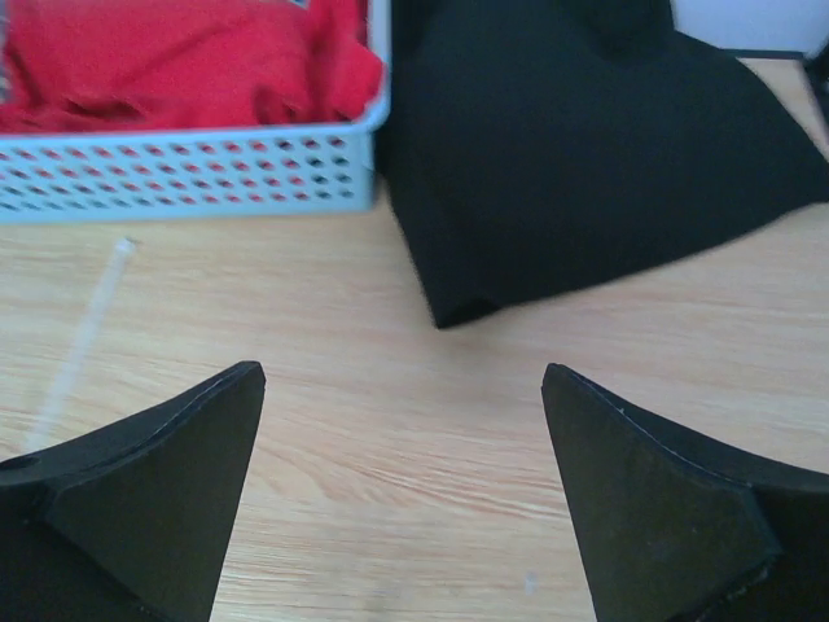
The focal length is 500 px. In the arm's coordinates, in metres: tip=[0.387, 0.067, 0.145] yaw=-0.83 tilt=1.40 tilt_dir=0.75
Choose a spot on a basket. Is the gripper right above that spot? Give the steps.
Basket: pixel (298, 169)
Where the gripper would land: (427, 476)
Gap right in the picture: about -0.073 m
Gap up in the picture: about 0.166 m
Picture right, in the arm's axes = (cos(yaw), sin(yaw)) = (cos(-0.83), sin(-0.83)) = (0.675, -0.738)
Picture up, in the arm's axes = (-sin(yaw), cos(yaw)) = (0.738, 0.675)
Move = gap right * picture right + gap up * picture up = -0.073 * (0.675, -0.738) + 0.166 * (0.738, 0.675) = (0.073, 0.166) m
New position = tip + move = (0.387, 0.067) + (0.073, 0.166) = (0.460, 0.233) m
Distance to move = sqrt(0.073^2 + 0.166^2) = 0.181 m
Lined up (within 0.02 m)? 0.181 >= 0.02, so no
